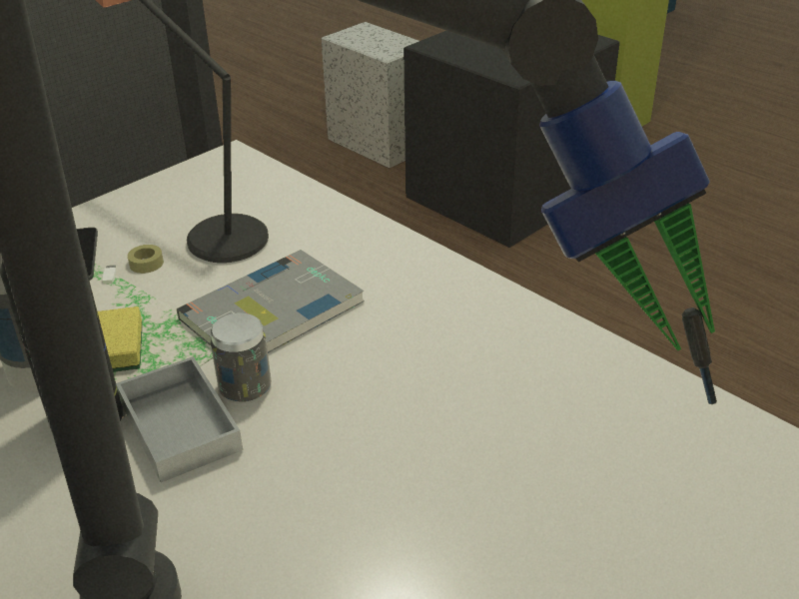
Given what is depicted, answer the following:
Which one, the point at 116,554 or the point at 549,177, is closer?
the point at 116,554

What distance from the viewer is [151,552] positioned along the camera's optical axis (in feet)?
2.920

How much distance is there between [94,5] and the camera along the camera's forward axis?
1.703 meters

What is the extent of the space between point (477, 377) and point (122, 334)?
476 millimetres

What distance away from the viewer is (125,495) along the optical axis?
846mm

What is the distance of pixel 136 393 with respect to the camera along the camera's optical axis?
3.941ft

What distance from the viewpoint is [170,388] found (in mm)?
1217

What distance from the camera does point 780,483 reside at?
1.077 meters

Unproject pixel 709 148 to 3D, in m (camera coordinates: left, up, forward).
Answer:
(-0.992, 0.484, 3.033)

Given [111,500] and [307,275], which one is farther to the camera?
[307,275]

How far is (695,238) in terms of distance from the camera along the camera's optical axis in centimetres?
81.8

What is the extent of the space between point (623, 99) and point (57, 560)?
739mm

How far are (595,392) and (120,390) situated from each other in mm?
595

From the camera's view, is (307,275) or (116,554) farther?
(307,275)

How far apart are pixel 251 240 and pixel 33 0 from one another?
593mm

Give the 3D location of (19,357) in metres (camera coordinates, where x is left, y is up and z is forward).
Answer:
(0.476, -0.073, 1.188)

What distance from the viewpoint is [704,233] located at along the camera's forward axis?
2629 mm
